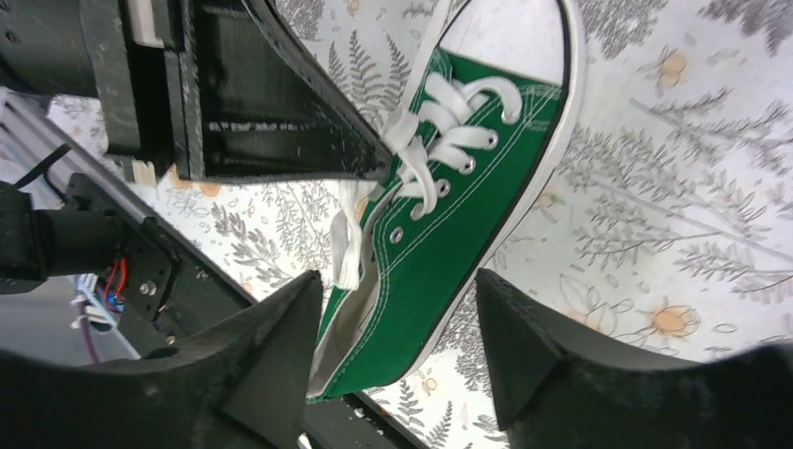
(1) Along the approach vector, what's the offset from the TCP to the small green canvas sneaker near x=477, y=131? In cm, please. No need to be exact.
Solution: 9 cm
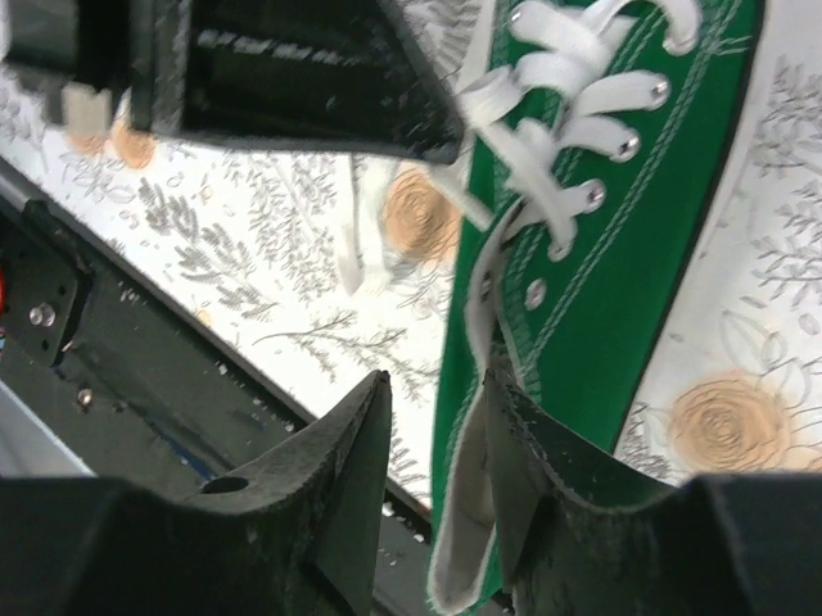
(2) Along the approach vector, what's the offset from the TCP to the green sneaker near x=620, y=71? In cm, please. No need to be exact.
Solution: 7 cm
